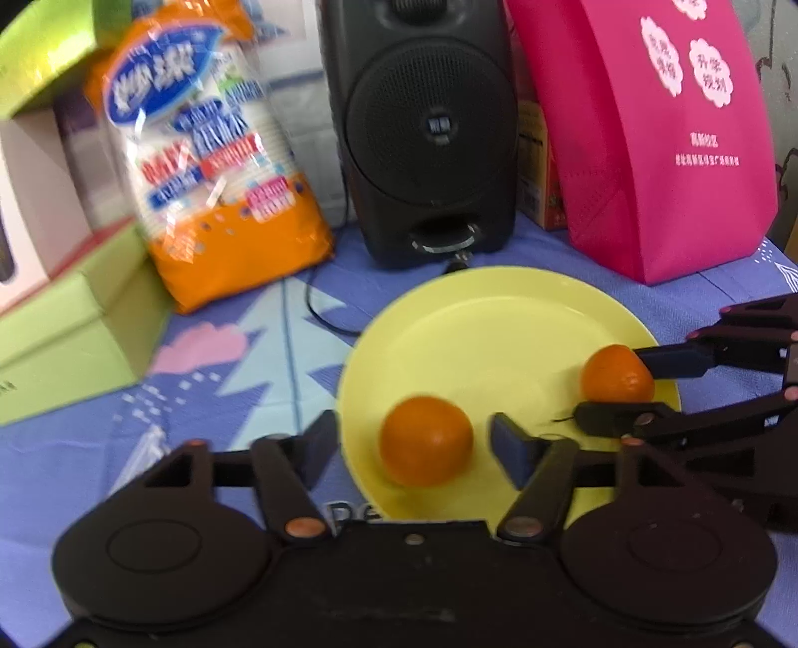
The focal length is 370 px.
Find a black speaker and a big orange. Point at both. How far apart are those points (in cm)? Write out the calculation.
Black speaker: pixel (422, 95), depth ≈ 20.2 cm
Big orange: pixel (425, 435), depth ≈ 14.5 cm
Gap across the image ≈ 19.0 cm
Depth gap = 20.2 − 14.5 = 5.7 cm
Distance = √(gap across the image² + depth gap²) = √(19.0² + 5.7²) = 19.8 cm
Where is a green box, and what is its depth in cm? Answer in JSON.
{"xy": [95, 340], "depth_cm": 18.6}
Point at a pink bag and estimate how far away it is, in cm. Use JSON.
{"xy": [652, 102], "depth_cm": 18.8}
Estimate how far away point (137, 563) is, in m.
0.04
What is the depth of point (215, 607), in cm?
3.5
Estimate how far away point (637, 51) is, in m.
0.17
